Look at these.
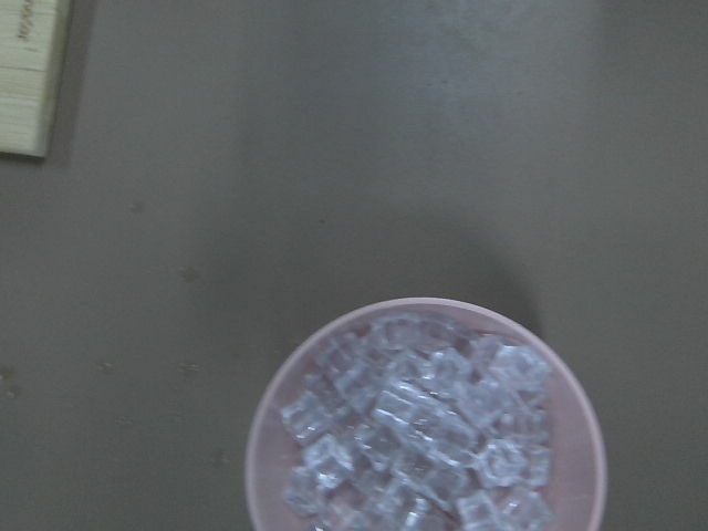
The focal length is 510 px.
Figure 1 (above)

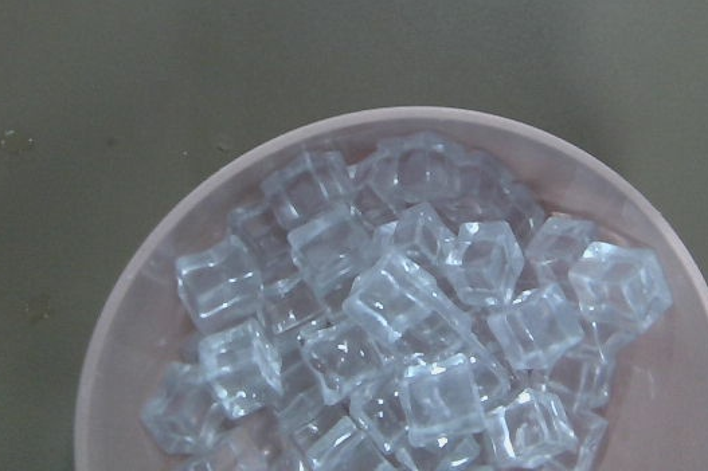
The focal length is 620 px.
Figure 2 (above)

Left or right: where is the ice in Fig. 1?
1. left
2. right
2
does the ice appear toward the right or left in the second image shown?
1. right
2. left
2
